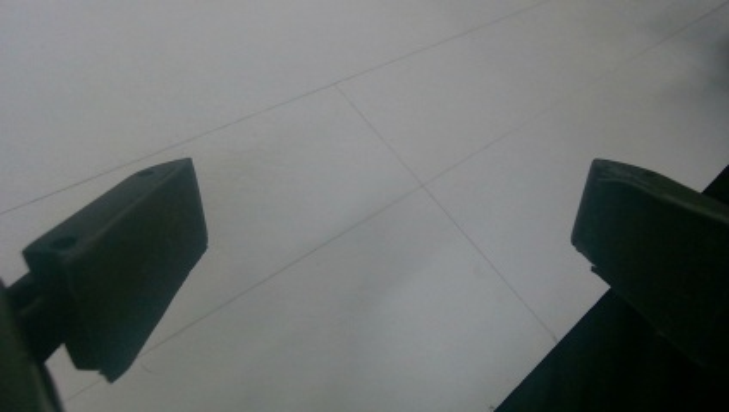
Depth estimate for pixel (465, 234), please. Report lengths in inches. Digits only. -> 8.3
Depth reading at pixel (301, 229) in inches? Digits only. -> 7.6
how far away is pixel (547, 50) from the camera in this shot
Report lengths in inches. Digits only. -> 12.1
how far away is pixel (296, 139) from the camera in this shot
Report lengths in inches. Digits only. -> 8.7
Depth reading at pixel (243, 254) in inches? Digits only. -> 7.2
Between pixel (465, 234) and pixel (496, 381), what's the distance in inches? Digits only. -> 3.0
